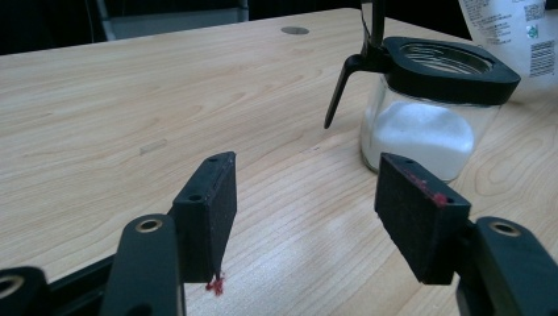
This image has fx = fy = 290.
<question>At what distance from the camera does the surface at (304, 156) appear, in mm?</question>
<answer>About 228 millimetres</answer>
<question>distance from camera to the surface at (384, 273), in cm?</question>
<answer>About 15.3 centimetres</answer>
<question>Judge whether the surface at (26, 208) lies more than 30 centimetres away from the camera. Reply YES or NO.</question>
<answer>NO</answer>
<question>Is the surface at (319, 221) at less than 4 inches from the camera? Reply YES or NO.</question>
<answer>NO</answer>
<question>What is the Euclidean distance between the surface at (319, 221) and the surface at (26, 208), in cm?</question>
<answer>About 17.9 centimetres</answer>
